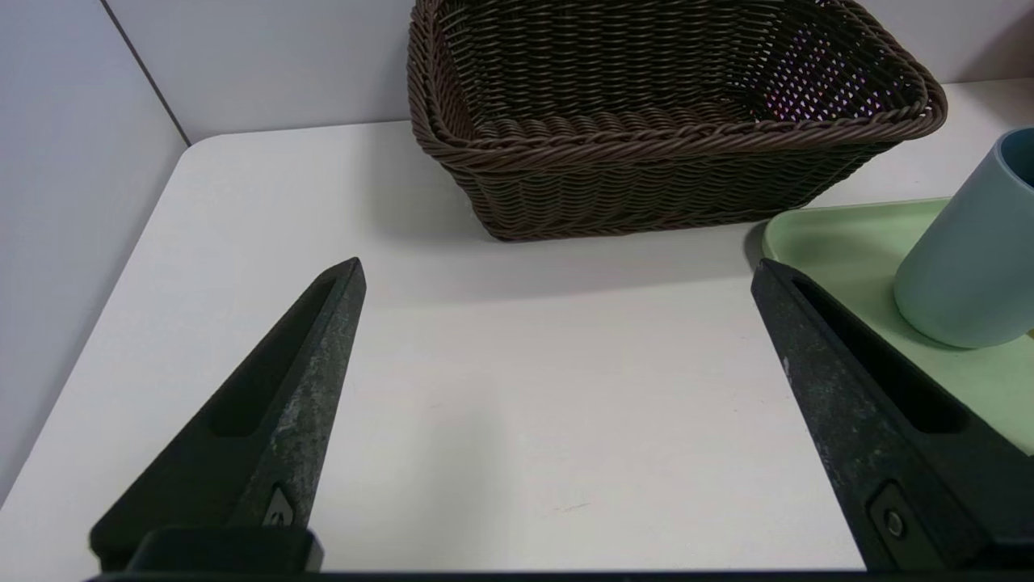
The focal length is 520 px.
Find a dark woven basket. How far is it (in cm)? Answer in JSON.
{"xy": [646, 187], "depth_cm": 30.4}
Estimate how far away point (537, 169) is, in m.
0.262
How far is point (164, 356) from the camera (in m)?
0.305
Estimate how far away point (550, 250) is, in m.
0.348
